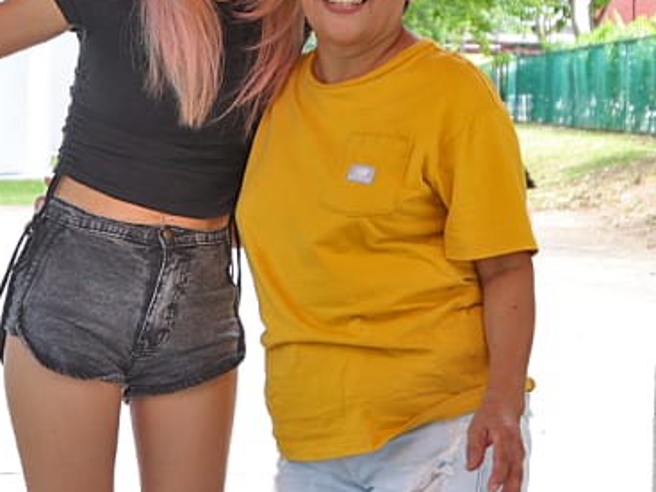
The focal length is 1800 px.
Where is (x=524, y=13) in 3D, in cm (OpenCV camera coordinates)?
(358, -424, 3287)

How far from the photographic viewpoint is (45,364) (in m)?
3.09

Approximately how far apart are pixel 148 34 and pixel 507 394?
0.85 meters

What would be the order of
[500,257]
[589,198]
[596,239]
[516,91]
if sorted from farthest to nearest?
[516,91]
[589,198]
[596,239]
[500,257]

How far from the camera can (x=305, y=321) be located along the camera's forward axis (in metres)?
2.82

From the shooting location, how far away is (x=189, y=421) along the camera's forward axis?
317 centimetres

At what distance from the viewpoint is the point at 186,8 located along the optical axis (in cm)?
297

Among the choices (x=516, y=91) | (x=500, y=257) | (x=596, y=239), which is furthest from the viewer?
(x=516, y=91)

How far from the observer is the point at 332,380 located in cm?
280

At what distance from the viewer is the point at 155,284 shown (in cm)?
307

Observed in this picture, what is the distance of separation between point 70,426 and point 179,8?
0.74m

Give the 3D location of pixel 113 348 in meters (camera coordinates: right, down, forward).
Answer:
(-0.37, 0.17, 3.07)

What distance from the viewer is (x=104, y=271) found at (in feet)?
10.0

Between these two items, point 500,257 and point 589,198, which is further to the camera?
point 589,198

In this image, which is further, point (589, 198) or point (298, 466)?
point (589, 198)

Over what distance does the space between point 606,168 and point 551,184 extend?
0.89 metres

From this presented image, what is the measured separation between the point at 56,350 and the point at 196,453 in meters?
0.32

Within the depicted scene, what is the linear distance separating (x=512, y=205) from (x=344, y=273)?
28 cm

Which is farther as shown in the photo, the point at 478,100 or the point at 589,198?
the point at 589,198

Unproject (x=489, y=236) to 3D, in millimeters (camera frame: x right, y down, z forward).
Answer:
(240, -15, 2705)

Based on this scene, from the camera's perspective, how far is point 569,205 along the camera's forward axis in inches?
934

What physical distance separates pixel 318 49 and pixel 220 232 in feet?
1.26

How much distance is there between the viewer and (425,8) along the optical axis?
2540 cm
